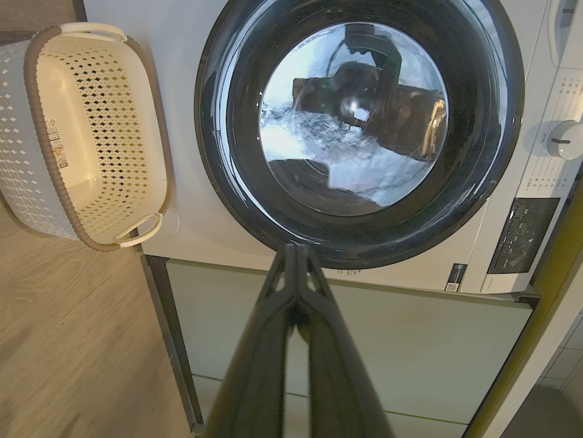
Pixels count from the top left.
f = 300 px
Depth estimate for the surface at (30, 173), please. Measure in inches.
Roughly 14.2 in from the viewpoint.

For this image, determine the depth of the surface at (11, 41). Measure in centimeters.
40.9 cm, roughly.

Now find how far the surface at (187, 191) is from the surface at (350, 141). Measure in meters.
About 0.328 m apart.

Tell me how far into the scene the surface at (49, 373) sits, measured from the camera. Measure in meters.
Close to 0.515 m.

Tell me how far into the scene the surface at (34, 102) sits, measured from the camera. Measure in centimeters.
I'd say 31.5 cm.

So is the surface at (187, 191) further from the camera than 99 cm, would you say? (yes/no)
No.

